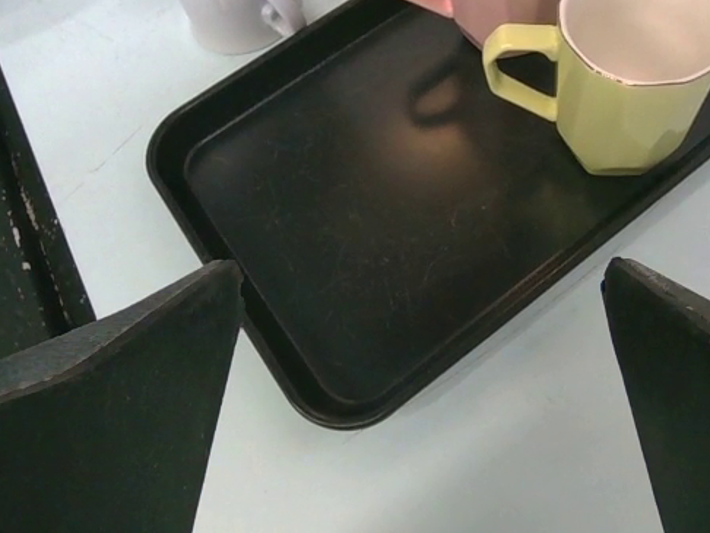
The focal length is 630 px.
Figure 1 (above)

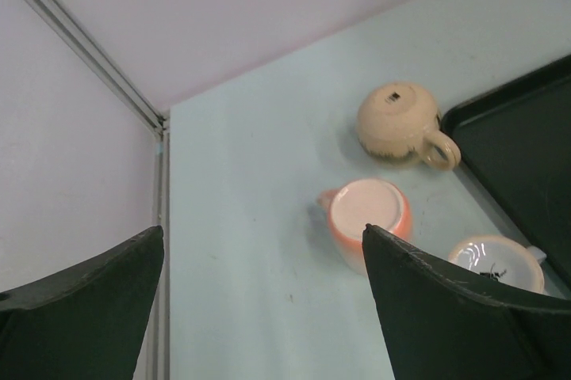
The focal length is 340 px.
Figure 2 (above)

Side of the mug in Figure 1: right.
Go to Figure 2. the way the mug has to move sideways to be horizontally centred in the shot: left.
